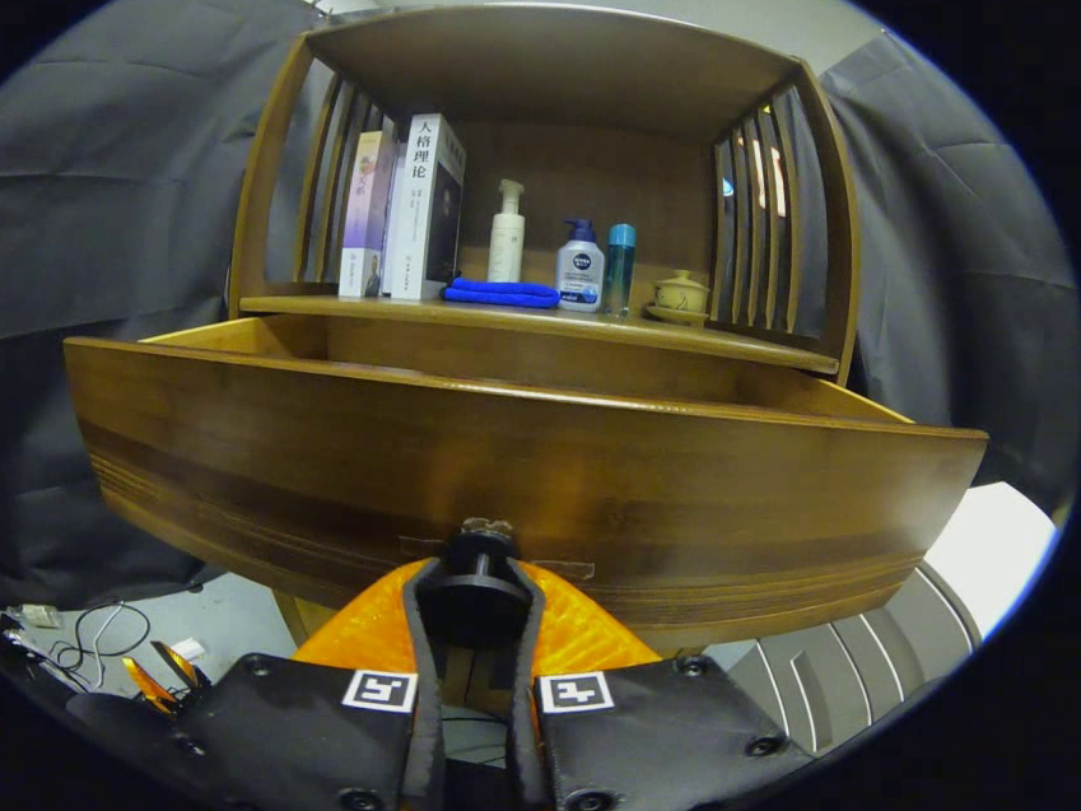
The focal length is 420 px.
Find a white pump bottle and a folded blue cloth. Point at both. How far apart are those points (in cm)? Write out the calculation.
White pump bottle: at (508, 233), depth ≈ 50.4 cm
Folded blue cloth: at (499, 294), depth ≈ 46.6 cm
Offset across the image ≈ 11.0 cm
Depth offset = 50.4 - 46.6 = 3.8 cm
Distance = √(offset across the image² + depth offset²) = √(11.0² + 3.8²) = 11.6 cm
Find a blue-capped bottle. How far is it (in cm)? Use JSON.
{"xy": [581, 266], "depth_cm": 49.3}
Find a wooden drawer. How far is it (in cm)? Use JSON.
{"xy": [525, 470], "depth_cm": 14.4}
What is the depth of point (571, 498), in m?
0.146
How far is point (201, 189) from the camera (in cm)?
67.7
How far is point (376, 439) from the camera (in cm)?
14.5
